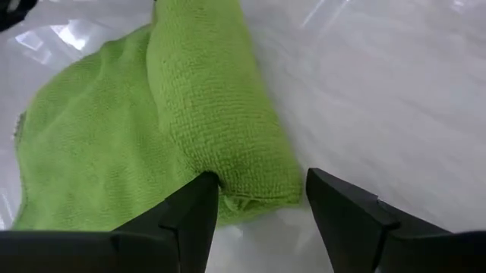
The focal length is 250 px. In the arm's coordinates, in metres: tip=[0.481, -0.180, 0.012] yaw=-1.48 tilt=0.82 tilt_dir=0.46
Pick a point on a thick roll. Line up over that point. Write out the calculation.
Thick roll: at (209, 98)
Where the gripper would land: (267, 182)
Offset right in the picture ≈ -0.019 m
Offset up in the picture ≈ 0.035 m
Picture right, in the arm's axes = (cos(yaw), sin(yaw)) = (cos(-1.48), sin(-1.48)) = (0.091, -0.996)
Picture up, in the arm's axes = (-sin(yaw), cos(yaw)) = (0.996, 0.091)
Move = offset right * picture right + offset up * picture up = -0.019 * (0.091, -0.996) + 0.035 * (0.996, 0.091) = (0.033, 0.022) m
Target = tip + move = (0.481, -0.180) + (0.033, 0.022) = (0.514, -0.158) m
Distance to move = sqrt(0.033^2 + 0.022^2) = 0.040 m
Lined up already (within 0.02 m)? 0.040 >= 0.02, so no
